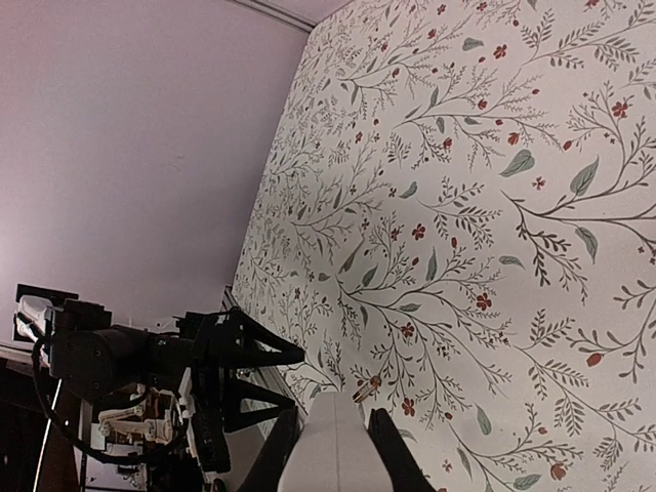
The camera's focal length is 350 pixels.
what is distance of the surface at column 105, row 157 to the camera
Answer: Depth: 68.1 cm.
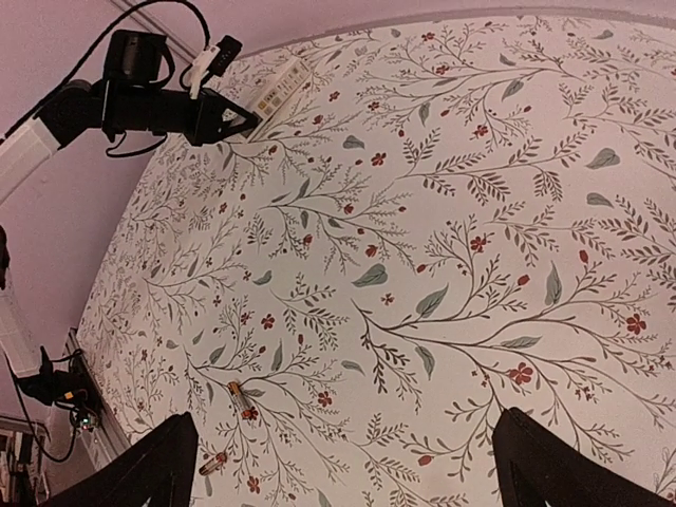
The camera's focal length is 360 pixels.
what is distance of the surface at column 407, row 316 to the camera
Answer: Depth: 28.4 cm.
